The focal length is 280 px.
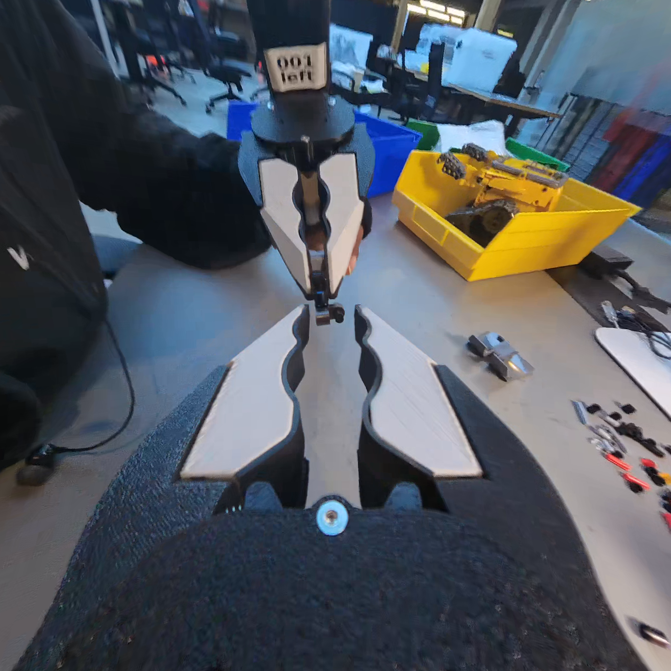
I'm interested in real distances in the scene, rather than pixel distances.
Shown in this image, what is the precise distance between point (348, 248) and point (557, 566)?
0.506 feet

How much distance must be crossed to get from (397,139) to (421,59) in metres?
4.91

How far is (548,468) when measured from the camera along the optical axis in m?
0.22

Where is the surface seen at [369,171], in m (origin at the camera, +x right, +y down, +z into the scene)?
(0.023, -0.107, 0.184)

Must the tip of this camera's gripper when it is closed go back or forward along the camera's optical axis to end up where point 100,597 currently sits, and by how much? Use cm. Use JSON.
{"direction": "back", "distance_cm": 10.7}

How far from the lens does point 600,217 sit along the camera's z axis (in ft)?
1.26

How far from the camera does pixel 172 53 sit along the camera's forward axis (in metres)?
3.30

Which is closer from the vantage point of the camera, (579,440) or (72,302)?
(72,302)

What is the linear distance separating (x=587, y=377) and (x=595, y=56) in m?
6.08

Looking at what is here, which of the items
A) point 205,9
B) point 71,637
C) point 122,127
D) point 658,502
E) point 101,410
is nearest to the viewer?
point 71,637

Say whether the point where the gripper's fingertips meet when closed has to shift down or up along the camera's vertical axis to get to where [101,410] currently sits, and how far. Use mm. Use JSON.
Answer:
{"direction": "down", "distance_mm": 65}

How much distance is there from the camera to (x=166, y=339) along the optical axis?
0.790ft

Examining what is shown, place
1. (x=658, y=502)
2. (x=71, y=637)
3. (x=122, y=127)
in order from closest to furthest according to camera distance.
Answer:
(x=71, y=637)
(x=658, y=502)
(x=122, y=127)

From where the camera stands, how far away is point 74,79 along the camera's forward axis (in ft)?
0.81

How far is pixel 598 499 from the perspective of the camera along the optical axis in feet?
0.68

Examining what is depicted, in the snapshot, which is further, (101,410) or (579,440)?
(579,440)

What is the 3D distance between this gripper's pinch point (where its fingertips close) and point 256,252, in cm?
23.3

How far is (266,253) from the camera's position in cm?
35.7

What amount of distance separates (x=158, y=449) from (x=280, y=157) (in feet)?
0.65

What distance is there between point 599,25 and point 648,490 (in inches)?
252.06

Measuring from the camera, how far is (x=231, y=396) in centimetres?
8.2

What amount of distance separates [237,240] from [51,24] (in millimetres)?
208

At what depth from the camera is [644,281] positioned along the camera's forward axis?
0.81 meters

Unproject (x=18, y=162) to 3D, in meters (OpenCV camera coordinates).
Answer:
(-0.215, -0.117, 0.191)

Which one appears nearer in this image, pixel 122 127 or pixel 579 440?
pixel 579 440

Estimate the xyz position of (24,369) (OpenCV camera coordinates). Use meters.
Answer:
(-0.186, 0.020, 0.168)

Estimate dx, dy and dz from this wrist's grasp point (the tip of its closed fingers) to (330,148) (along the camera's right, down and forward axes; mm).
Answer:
(-3, -115, 42)
